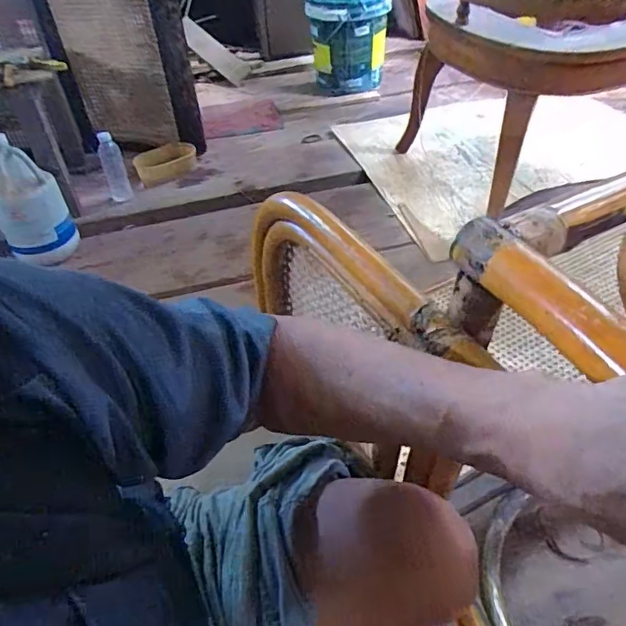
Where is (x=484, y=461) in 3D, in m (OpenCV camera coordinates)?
(0.081, 0.070, 0.241)

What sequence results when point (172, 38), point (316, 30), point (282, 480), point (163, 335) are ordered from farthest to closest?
point (316, 30), point (172, 38), point (282, 480), point (163, 335)

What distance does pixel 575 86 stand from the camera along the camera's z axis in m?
1.098

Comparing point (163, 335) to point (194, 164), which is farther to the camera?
point (194, 164)

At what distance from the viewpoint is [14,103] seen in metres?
1.216

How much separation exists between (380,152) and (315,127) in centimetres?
36.1

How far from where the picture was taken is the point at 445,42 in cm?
116.2

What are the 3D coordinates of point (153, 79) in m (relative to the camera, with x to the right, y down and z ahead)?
(-0.497, -0.728, 1.593)

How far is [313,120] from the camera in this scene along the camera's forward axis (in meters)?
1.828

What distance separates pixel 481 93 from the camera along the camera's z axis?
1907 mm

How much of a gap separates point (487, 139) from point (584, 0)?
632mm

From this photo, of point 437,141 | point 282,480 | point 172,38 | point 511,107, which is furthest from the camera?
point 437,141

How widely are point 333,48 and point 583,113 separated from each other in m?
0.944

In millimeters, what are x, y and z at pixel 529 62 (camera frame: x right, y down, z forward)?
(461, -534, 1088)

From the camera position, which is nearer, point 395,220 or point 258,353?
point 258,353

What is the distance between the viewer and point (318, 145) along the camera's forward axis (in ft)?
5.370

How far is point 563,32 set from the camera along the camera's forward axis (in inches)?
40.87

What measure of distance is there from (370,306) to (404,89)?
178.5 cm

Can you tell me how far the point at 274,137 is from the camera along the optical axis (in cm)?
176.0

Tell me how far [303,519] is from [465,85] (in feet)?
6.488

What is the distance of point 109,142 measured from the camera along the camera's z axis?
4.580 ft

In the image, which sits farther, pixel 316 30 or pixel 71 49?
pixel 316 30

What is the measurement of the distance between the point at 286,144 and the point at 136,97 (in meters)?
0.500
